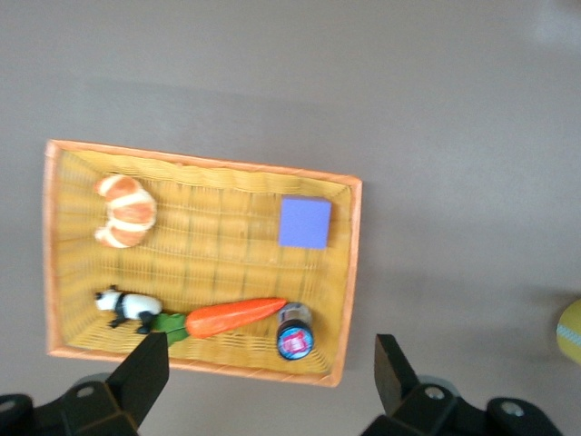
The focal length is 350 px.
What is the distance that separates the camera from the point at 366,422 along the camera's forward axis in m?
0.56

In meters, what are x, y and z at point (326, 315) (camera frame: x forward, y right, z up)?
(0.504, 0.047, -0.134)

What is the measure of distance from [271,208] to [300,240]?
0.269 ft

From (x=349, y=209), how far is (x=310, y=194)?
0.06 metres

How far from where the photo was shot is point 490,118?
1.644 ft

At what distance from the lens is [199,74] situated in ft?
1.59

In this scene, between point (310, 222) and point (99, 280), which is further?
point (99, 280)

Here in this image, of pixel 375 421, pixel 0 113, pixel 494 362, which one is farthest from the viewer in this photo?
pixel 494 362

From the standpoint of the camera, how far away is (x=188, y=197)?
0.50 metres

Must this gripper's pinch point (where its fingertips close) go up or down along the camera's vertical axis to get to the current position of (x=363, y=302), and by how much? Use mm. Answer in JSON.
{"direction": "down", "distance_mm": 59}

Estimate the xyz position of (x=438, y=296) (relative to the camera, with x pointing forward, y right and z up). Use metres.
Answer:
(0.534, 0.220, -0.114)

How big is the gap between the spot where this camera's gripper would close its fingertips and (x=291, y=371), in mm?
344

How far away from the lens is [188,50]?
48.1 cm

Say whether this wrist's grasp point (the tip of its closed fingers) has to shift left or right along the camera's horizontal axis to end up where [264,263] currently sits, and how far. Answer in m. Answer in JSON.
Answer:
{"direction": "left", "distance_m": 0.032}

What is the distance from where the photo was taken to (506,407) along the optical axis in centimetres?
9.6

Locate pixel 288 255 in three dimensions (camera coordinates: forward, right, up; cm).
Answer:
(51.2, -0.8, -4.9)

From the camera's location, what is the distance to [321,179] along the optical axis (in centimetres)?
44.5

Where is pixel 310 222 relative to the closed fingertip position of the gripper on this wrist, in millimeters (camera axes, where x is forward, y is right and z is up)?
(279, 31, 62)

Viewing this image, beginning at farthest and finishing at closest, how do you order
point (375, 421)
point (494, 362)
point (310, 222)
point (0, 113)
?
point (494, 362), point (0, 113), point (310, 222), point (375, 421)

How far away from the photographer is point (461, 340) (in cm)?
54.4

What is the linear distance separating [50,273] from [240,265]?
24.5 cm

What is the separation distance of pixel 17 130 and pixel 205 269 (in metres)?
0.33

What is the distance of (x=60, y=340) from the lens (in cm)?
46.7

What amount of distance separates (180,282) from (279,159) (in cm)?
23.0

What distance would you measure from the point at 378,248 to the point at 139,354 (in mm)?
433

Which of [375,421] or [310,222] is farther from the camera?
[310,222]

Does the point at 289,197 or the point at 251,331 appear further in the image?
the point at 251,331
